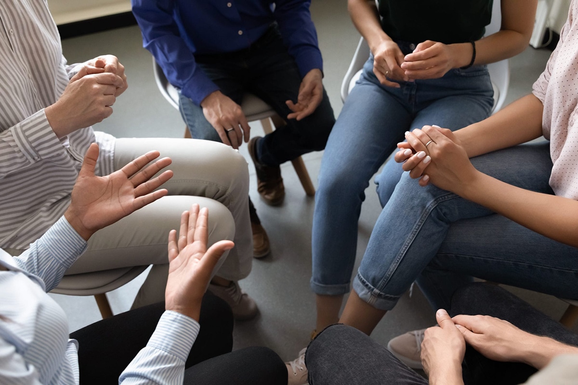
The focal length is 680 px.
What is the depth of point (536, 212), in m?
1.534
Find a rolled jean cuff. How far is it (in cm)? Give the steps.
Location: (373, 294)
Opposite edges: (353, 282), (393, 307)
Size in the image = √((393 − 353)² + (307 − 282)²) = 47 px
Real size ≈ 11.8 cm
Distance from the camera = focal length × real size / size in the image = 680 × 11.8 / 47 = 170.7 cm
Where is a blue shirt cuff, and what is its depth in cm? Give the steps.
Location: (174, 334)
Opposite edges: (147, 346), (198, 324)
Size in the image = √((198 − 147)² + (346 − 324)²) = 56 px
Real size ≈ 11.1 cm
Distance from the camera = focal length × real size / size in the image = 680 × 11.1 / 56 = 134.8 cm
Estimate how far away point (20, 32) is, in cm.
162.2
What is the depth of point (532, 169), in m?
1.689
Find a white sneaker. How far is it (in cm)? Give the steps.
Location: (408, 348)
Opposite edges: (404, 334), (413, 368)
Size in the image = √((413 − 404)² + (368 − 334)²) = 35 px
Real size ≈ 9.9 cm
Distance from the camera = focal length × real size / size in the image = 680 × 9.9 / 35 = 192.3 cm
